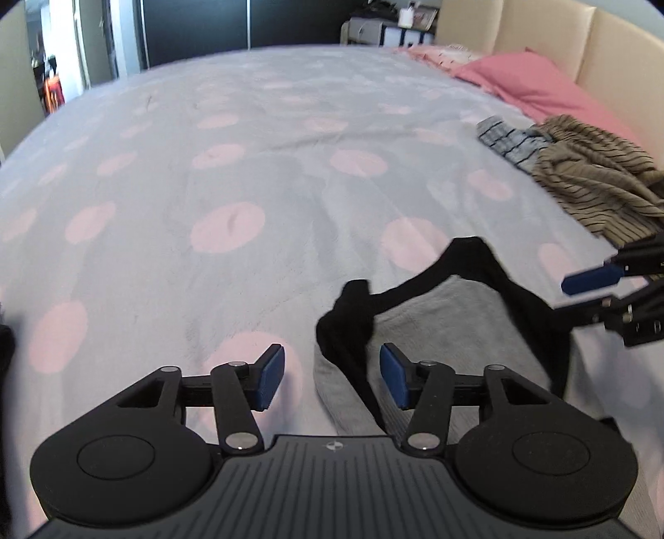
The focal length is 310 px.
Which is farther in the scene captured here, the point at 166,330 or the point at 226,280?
the point at 226,280

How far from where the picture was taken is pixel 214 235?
26.6cm

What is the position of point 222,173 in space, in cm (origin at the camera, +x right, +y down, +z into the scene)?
(-13.2, -12.3, 33.6)

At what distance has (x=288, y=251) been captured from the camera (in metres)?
0.26

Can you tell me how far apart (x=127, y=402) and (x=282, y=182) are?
0.960ft

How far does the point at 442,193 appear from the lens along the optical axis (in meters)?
0.34

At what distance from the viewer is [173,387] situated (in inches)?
3.12

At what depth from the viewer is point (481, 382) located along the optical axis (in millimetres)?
88

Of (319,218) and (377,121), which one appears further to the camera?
(377,121)

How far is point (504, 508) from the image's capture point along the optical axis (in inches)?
1.48

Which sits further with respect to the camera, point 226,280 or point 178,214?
point 178,214

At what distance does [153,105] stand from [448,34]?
1.51 meters

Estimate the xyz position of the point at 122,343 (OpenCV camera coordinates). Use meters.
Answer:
(-0.157, 0.050, 0.187)

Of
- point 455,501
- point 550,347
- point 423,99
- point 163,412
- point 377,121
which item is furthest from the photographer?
point 423,99

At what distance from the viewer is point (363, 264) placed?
0.832ft

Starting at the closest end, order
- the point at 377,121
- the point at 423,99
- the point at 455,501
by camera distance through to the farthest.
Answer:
the point at 455,501, the point at 377,121, the point at 423,99

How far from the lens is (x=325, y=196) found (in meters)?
0.31

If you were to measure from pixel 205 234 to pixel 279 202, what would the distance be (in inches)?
3.19

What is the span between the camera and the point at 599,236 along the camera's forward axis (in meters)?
0.33

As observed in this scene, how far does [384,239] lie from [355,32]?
1.95m

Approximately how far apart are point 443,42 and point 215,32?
4.839ft

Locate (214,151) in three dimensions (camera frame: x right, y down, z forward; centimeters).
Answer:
(-16.3, -17.2, 37.7)

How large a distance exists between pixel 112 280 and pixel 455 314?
28.6 centimetres
